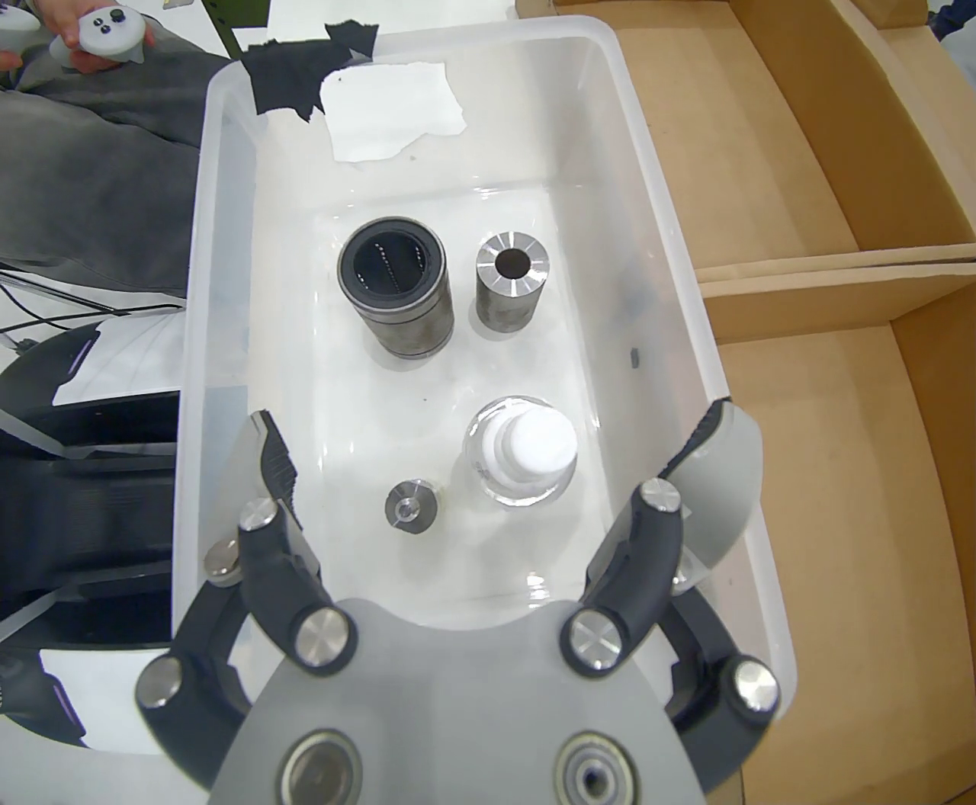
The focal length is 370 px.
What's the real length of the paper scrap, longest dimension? 0.072m
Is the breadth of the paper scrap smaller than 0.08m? Yep
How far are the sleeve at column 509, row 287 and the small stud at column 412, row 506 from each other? 0.117m
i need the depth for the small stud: 0.166m
